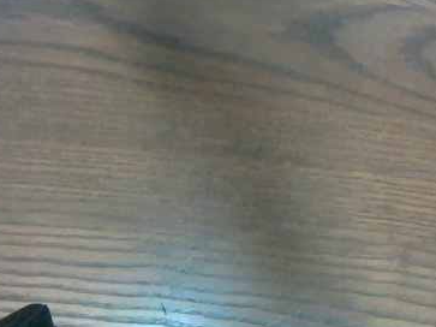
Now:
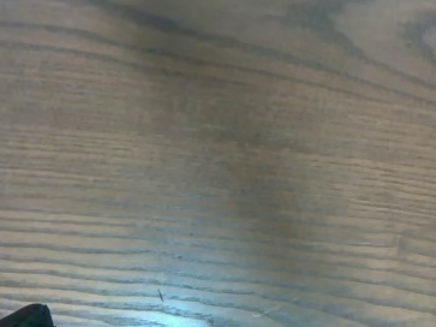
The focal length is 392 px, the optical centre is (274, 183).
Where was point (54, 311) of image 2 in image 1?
[58, 325]
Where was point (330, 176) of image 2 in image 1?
[332, 189]
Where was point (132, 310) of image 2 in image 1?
[136, 324]
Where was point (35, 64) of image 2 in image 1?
[41, 81]
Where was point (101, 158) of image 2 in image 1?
[105, 172]
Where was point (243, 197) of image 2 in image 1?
[245, 211]
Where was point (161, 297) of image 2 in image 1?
[164, 310]
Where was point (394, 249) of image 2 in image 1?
[396, 261]
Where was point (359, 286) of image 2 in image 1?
[362, 299]
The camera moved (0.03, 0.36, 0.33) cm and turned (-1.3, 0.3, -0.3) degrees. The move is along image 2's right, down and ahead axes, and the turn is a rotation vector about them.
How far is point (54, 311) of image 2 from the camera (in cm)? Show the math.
Same point in image 1: (58, 325)
Lens distortion: small
Without the rotation = (58, 325) rotated by (1.3, -0.3, 0.3) degrees = (56, 314)
Disparity in y = 314 - 311 = 3 px, too small to triangulate
Depth by eye: about 28.4 cm
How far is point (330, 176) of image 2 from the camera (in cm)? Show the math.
Same point in image 1: (332, 189)
Lens distortion: small
Without the rotation = (332, 189) rotated by (1.3, -0.3, 0.3) degrees = (330, 180)
Disparity in y = 180 - 176 = 4 px, too small to triangulate
Depth by eye: about 32.2 cm
